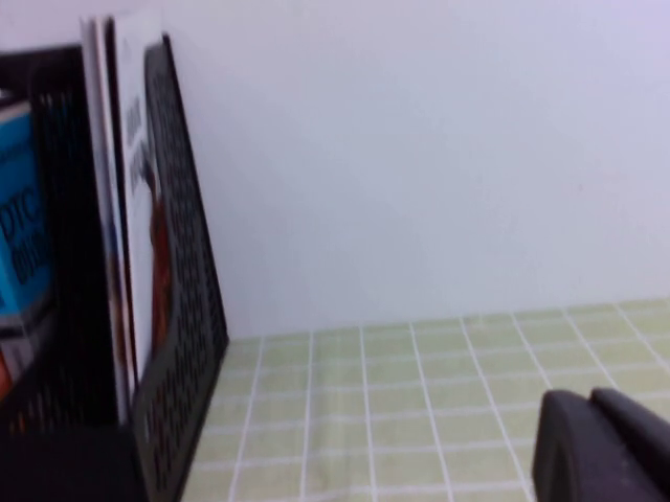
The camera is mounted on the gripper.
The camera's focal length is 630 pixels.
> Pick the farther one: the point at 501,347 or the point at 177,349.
The point at 501,347 is deeper.
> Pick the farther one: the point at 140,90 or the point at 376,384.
The point at 376,384 is deeper.
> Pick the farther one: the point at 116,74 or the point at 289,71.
The point at 289,71 is deeper.
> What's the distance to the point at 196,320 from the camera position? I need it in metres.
It's about 0.490 meters away.
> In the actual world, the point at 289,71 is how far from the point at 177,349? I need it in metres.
Roughly 0.232 meters in a straight line.
